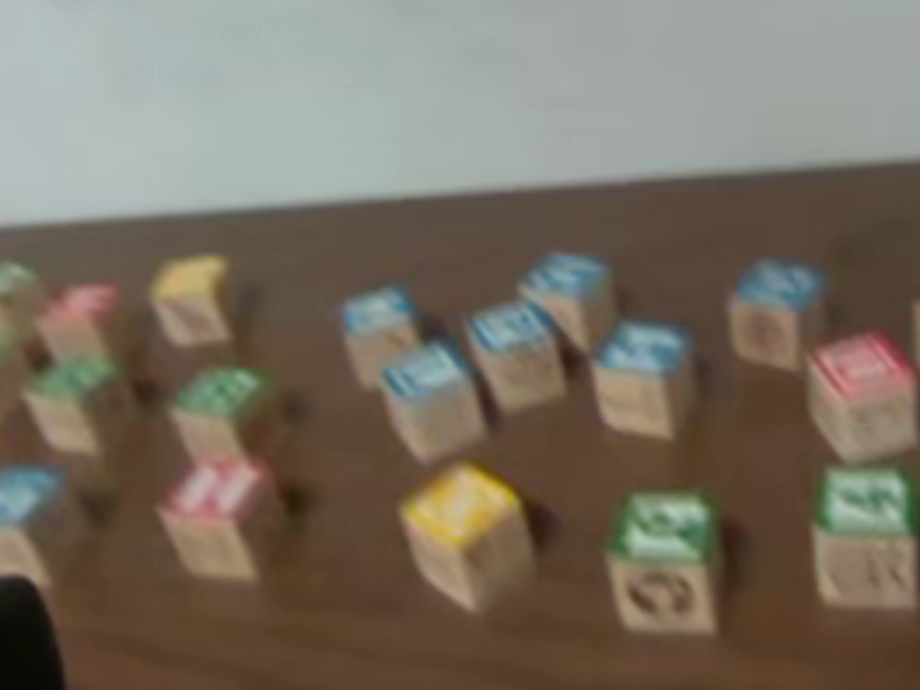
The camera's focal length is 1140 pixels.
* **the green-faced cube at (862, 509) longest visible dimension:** 4 cm
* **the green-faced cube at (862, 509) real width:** 3 cm
